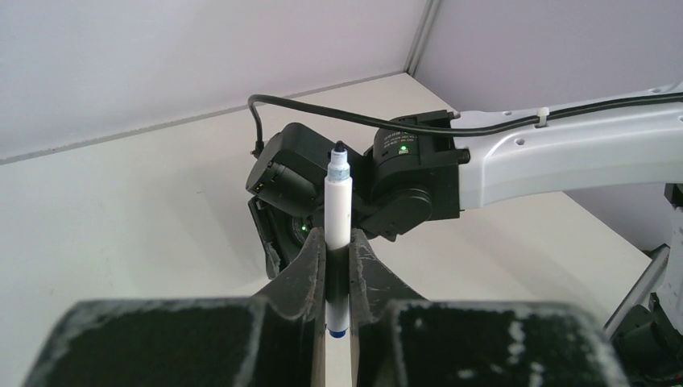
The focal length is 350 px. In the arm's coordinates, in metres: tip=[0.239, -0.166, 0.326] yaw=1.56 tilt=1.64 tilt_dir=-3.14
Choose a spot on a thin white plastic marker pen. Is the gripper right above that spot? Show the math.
Thin white plastic marker pen: pixel (337, 181)
Going straight down, the gripper lands: below the picture
Gap right in the picture ≈ -0.008 m
Gap up in the picture ≈ -0.009 m (measured parallel to the ground, though from here the point appears above the landing spot)
Picture right, in the arm's axes = (cos(yaw), sin(yaw)) = (cos(1.56), sin(1.56)) = (0.011, 1.000)
Picture up, in the arm's axes = (-sin(yaw), cos(yaw)) = (-1.000, 0.011)
Move = gap right · picture right + gap up · picture up = -0.008 · (0.011, 1.000) + (-0.009) · (-1.000, 0.011) = (0.009, -0.008) m
Goal = tip + move = (0.239, -0.166) + (0.009, -0.008) = (0.248, -0.174) m
Length of the move = √(0.009² + (-0.008)²) = 0.012 m
Lined up (within 0.02 m)? 0.012 < 0.02, so yes
